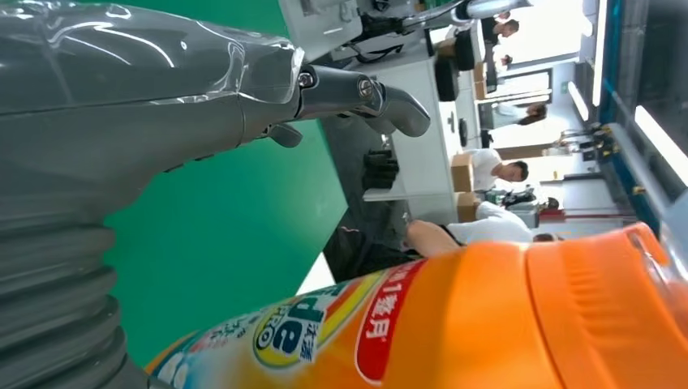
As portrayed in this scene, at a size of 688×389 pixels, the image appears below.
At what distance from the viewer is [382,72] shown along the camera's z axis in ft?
6.71

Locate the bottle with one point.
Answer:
(486, 324)
